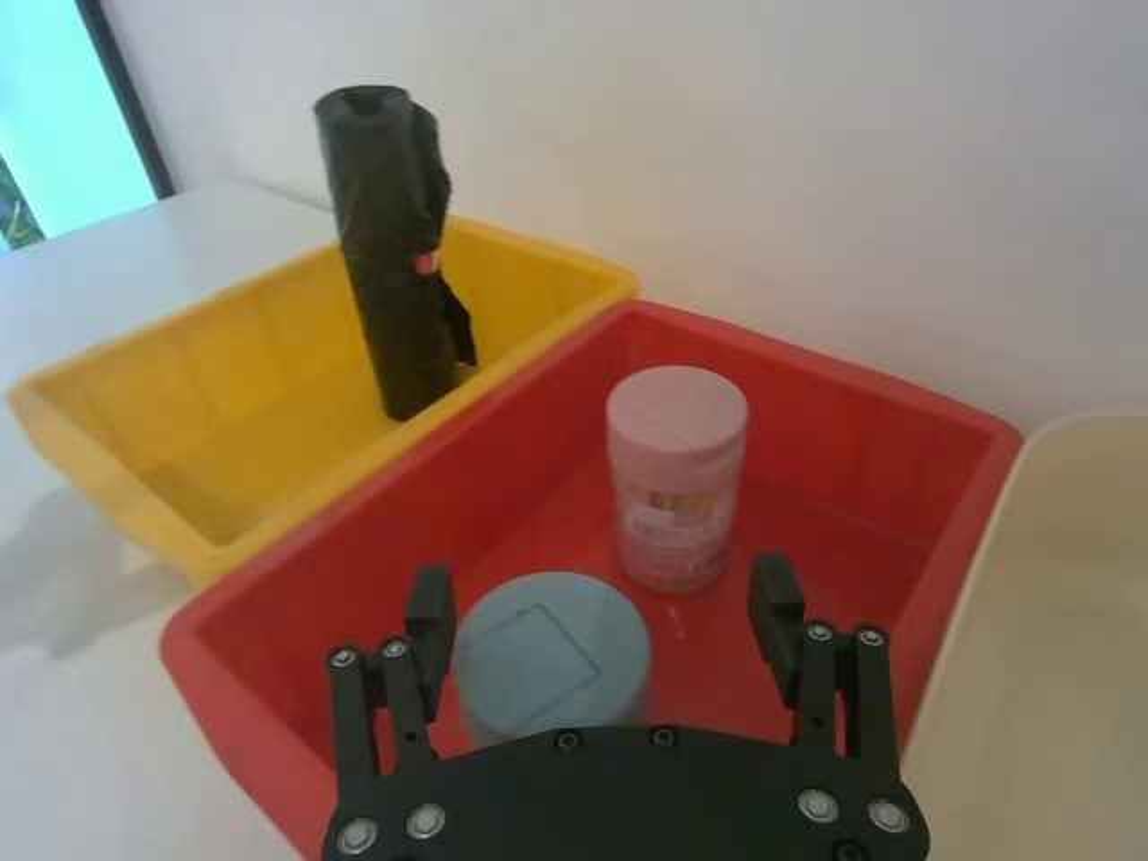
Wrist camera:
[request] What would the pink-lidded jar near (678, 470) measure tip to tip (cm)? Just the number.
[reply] 8.8
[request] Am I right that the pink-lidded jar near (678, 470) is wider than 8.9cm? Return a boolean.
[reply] false
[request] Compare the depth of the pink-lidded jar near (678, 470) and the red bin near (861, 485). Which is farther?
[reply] red bin
